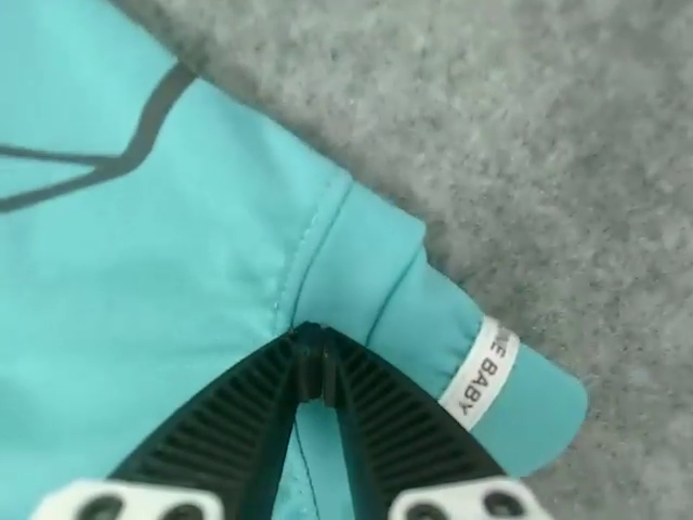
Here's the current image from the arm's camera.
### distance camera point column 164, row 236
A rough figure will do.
approx. 11 cm

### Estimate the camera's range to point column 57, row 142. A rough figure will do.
approx. 11 cm

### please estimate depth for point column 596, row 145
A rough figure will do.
approx. 12 cm

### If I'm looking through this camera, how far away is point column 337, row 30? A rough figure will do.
approx. 11 cm

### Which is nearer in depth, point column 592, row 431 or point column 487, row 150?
point column 487, row 150

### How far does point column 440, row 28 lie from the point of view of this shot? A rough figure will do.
approx. 11 cm

